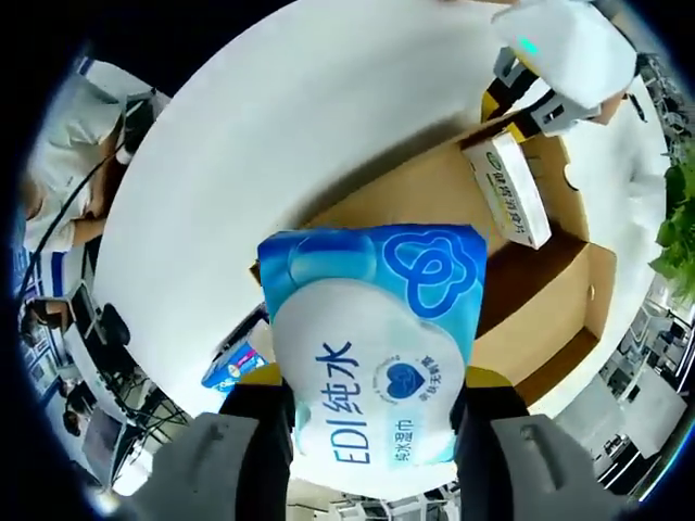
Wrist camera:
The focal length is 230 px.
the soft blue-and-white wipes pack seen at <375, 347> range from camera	2.8 in
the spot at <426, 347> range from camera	2.8 in
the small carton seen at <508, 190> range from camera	7.1 in
